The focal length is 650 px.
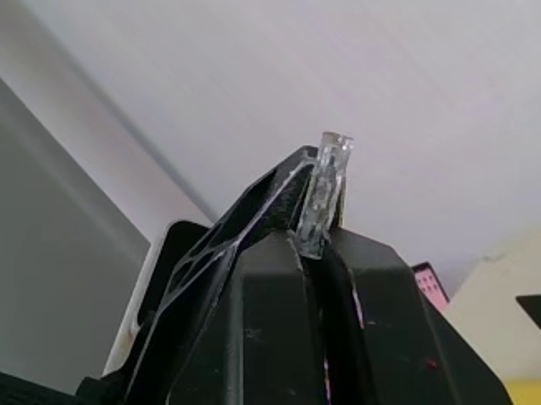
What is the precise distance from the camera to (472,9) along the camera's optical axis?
811mm

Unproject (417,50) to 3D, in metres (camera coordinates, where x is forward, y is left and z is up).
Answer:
(0.892, -0.198, 0.205)

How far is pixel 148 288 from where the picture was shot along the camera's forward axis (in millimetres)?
182

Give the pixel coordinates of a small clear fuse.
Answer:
(331, 184)

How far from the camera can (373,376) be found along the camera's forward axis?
63 mm

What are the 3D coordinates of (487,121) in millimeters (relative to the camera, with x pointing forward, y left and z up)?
(888, -290, 108)

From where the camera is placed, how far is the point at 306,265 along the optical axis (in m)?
0.089

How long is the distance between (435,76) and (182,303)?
833 millimetres

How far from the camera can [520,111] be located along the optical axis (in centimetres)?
84.9

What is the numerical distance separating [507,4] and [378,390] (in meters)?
0.808

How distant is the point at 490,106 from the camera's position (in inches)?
34.35

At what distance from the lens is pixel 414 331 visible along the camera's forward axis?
6.8 cm

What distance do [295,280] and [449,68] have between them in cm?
85.8

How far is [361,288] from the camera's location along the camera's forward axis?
7.3 cm
